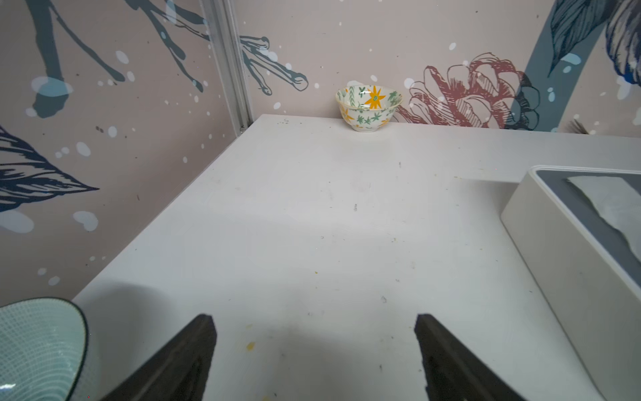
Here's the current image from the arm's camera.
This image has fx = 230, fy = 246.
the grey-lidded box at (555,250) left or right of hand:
Right
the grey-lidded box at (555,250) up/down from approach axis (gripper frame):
Down 3.1 cm
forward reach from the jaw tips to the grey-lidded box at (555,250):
8.1 cm
